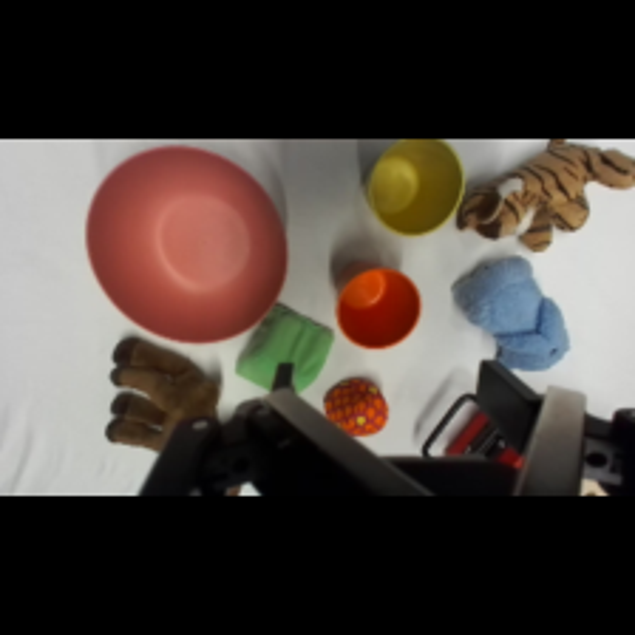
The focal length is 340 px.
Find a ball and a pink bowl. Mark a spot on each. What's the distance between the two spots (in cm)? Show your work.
Ball: at (355, 406), depth ≈ 39.2 cm
Pink bowl: at (185, 242), depth ≈ 36.0 cm
Gap across the image ≈ 25.7 cm
Depth gap = 39.2 - 36.0 = 3.2 cm
Total distance = √(gap across the image² + depth gap²) = √(25.7² + 3.2²) = 25.9 cm
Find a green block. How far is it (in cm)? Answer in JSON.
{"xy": [284, 350], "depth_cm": 37.2}
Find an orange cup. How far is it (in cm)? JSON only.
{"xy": [378, 307], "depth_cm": 38.8}
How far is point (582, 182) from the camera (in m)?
0.328
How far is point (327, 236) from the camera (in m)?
0.371
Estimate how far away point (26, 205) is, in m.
0.340
